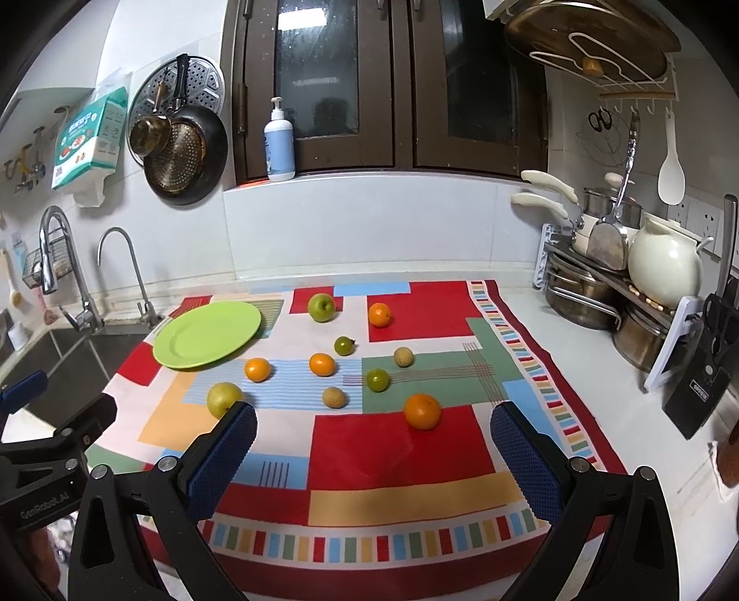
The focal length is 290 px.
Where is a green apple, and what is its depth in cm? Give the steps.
Position in the image: (322, 307)
Opposite edges: (321, 293), (321, 322)
Span in pixels = 322 - 293 = 29 px
Physical span ~ 5.1 cm
Depth = focal length * physical span / span in pixels = 290 * 5.1 / 29 = 51.0 cm
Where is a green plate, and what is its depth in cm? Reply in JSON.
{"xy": [208, 332], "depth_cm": 47.3}
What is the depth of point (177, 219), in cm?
51.8
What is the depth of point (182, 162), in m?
0.42
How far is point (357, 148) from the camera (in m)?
0.55
